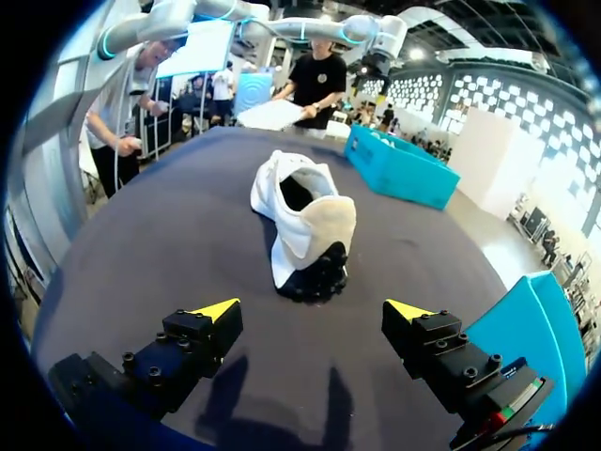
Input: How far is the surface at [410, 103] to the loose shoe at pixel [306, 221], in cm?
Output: 804.5 centimeters
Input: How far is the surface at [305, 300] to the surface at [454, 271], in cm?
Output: 32.1 centimeters
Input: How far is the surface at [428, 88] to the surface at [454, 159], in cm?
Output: 294.1 centimeters
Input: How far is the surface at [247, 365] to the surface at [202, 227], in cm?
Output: 21.2 centimeters
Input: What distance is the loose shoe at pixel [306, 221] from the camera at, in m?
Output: 0.180 meters
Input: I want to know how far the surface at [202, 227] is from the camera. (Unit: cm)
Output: 27.1 centimeters
